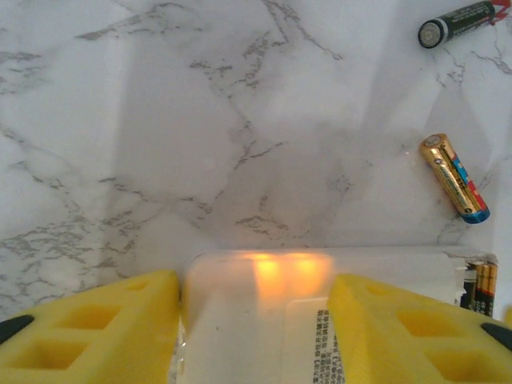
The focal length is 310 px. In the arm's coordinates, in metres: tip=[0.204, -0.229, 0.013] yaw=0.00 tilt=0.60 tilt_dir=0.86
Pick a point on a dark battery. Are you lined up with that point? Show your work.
Dark battery: pixel (446, 27)
Spot straight below the gripper: (258, 288)
Offset right in the picture ≈ 0.073 m
Offset up in the picture ≈ 0.088 m
Picture right, in the arm's axes = (cos(yaw), sin(yaw)) = (cos(0.00), sin(0.00)) = (1.000, 0.000)
Picture up, in the arm's axes = (-sin(yaw), cos(yaw)) = (0.000, 1.000)
Move = offset right × picture right + offset up × picture up = 0.073 × (1.000, 0.000) + 0.088 × (0.000, 1.000) = (0.073, 0.088) m
Goal = tip + move = (0.204, -0.229) + (0.073, 0.088) = (0.277, -0.141) m
Length of the move = √(0.073² + 0.088²) = 0.114 m
Lined up (within 0.02 m)? 0.114 ≥ 0.02, so no
